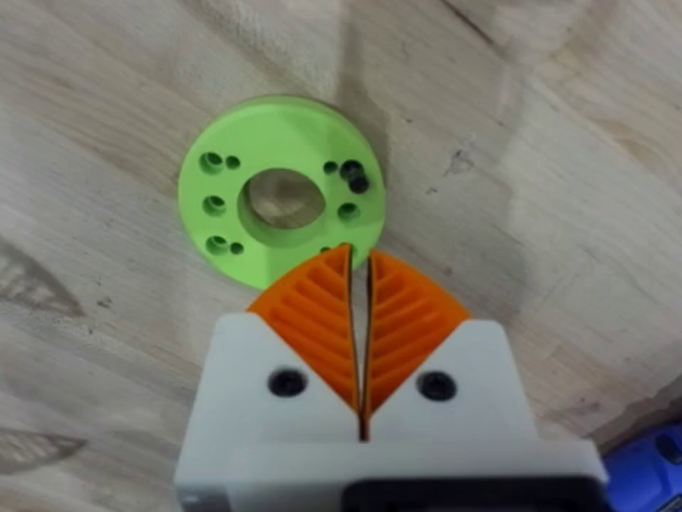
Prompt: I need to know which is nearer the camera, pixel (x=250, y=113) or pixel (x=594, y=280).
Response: It's pixel (x=250, y=113).

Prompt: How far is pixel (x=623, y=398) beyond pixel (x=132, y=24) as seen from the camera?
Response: Around 9.8cm deeper.

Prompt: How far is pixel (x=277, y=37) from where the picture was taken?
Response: About 20.6cm.

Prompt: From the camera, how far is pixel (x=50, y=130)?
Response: Somewhere near 22.5cm.

